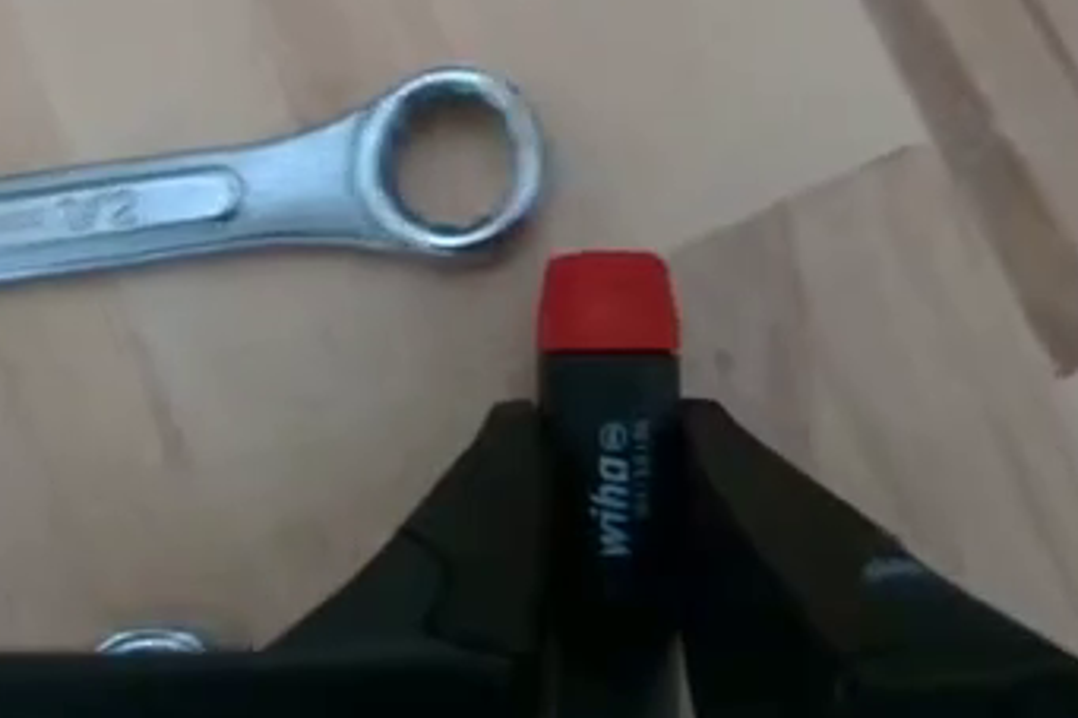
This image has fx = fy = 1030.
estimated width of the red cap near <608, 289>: 1.2 cm
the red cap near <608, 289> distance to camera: 9.3 cm
